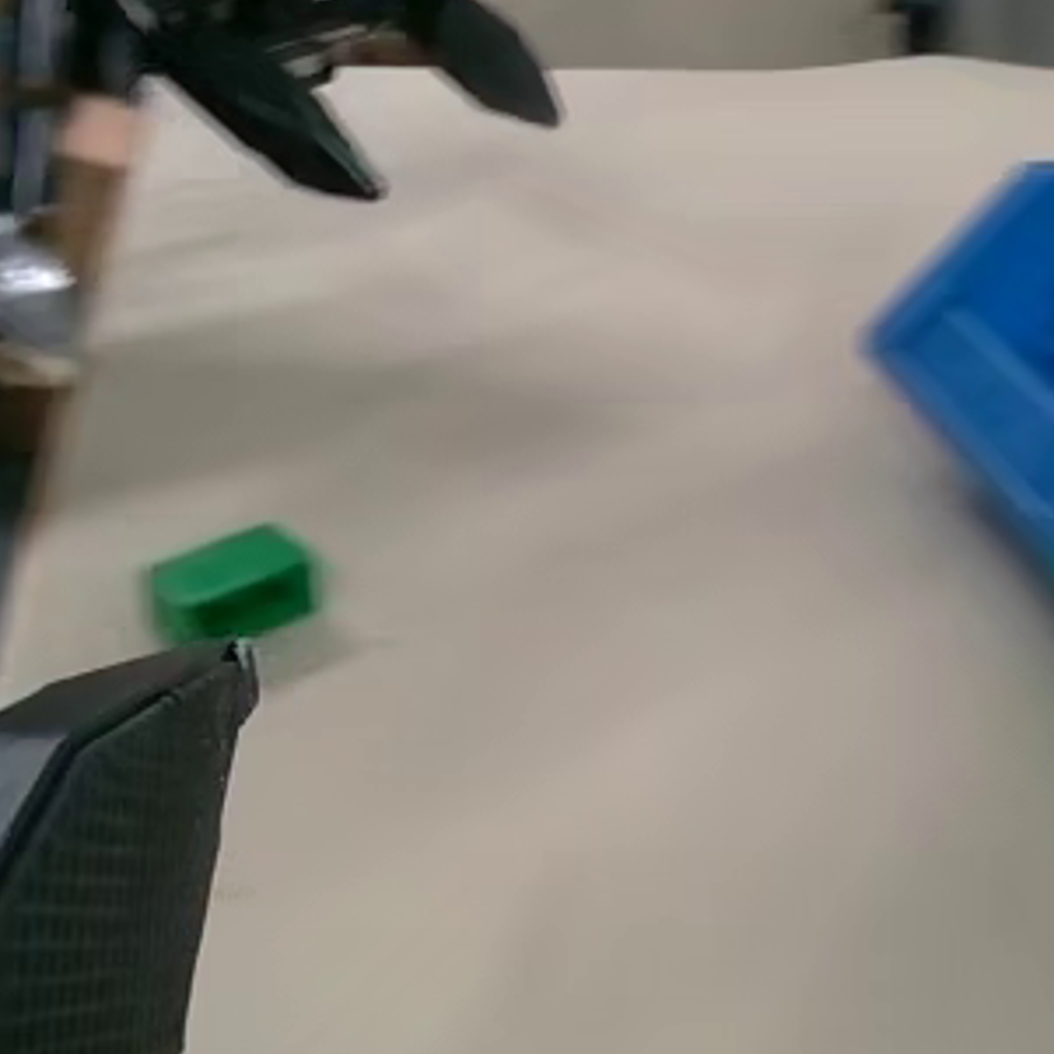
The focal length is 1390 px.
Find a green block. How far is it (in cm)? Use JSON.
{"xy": [253, 579], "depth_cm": 28.2}
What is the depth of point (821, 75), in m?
0.714
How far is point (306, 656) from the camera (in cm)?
28.7
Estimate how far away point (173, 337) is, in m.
0.409
